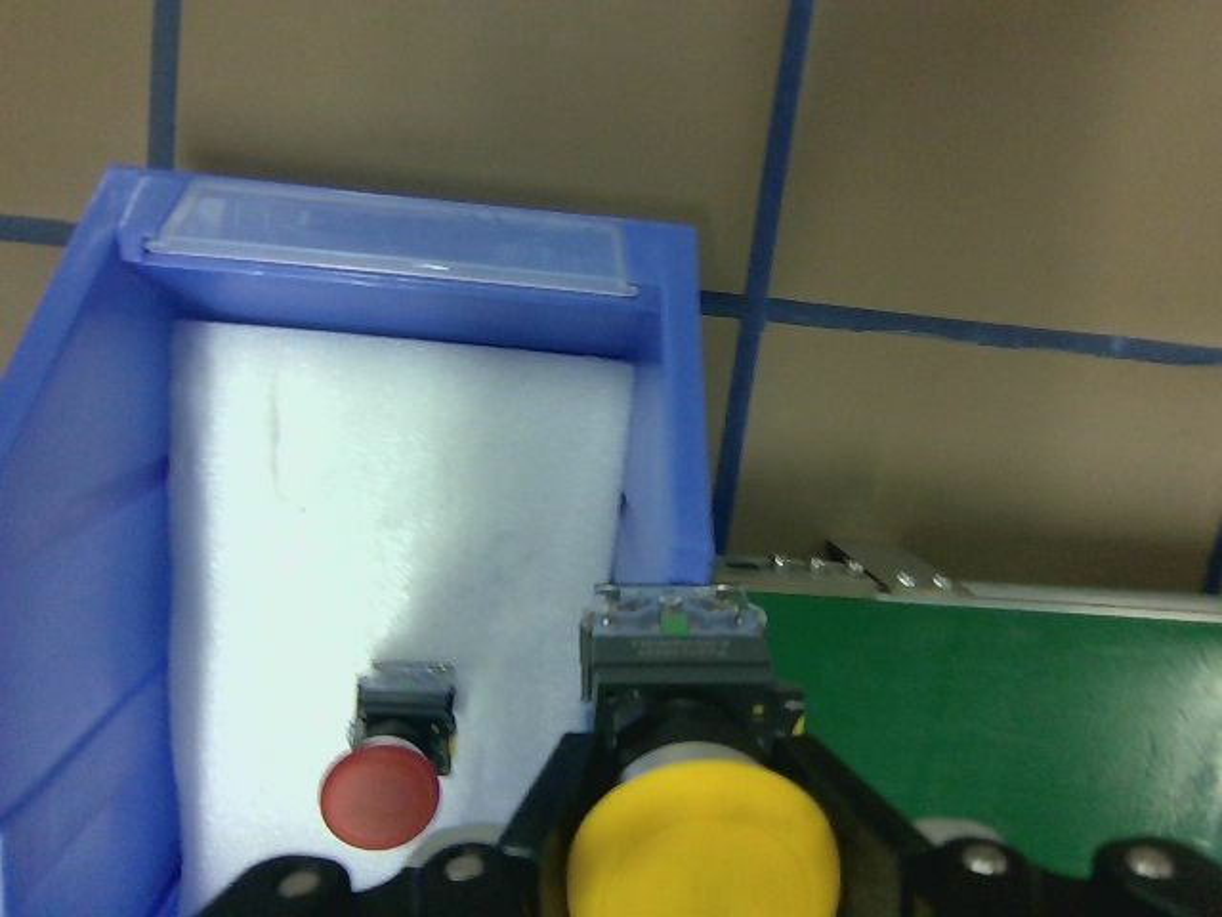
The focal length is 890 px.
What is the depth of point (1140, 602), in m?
0.35
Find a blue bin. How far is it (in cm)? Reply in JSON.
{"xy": [172, 247], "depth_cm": 28.7}
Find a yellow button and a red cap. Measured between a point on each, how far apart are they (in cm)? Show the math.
Yellow button: at (701, 839), depth ≈ 12.1 cm
Red cap: at (379, 793), depth ≈ 28.4 cm
Offset across the image ≈ 10.3 cm
Depth offset = 28.4 - 12.1 = 16.3 cm
Straight-line distance = √(offset across the image² + depth offset²) = √(10.3² + 16.3²) = 19.3 cm
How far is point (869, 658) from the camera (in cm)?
33.7
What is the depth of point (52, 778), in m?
0.28
